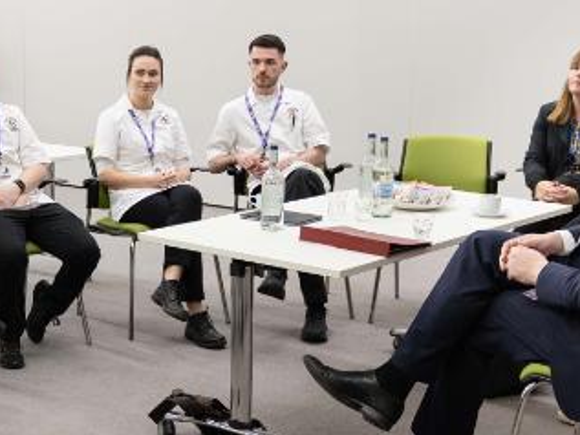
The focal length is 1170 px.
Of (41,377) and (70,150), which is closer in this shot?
(41,377)

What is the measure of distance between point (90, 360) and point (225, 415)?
1119mm

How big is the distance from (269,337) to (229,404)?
101 cm

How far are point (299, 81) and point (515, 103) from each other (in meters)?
1.59

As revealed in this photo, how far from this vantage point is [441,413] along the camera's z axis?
363 centimetres

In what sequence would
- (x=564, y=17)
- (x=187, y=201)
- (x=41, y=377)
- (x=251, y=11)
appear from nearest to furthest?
(x=41, y=377) → (x=187, y=201) → (x=564, y=17) → (x=251, y=11)

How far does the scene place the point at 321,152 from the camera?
19.3 ft

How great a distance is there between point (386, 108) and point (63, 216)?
327 centimetres

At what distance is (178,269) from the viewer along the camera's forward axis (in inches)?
209

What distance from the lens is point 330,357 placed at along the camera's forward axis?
496cm

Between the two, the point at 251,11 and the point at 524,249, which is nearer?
the point at 524,249

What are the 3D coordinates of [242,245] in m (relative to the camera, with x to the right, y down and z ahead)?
(-0.15, 0.09, 3.72)

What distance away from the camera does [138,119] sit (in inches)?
220

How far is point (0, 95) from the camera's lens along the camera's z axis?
1003 centimetres

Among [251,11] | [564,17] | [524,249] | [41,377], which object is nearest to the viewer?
[524,249]

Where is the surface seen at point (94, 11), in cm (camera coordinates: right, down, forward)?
(-156, -164, 924)

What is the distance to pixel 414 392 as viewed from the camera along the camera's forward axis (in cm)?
454

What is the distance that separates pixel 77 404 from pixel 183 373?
21.1 inches

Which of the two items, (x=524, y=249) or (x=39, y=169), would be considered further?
(x=39, y=169)

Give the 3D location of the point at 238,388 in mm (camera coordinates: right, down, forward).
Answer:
(-172, 567, 3906)

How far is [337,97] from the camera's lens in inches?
317

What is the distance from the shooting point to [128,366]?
4774 millimetres

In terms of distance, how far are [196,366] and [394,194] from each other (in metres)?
1.10
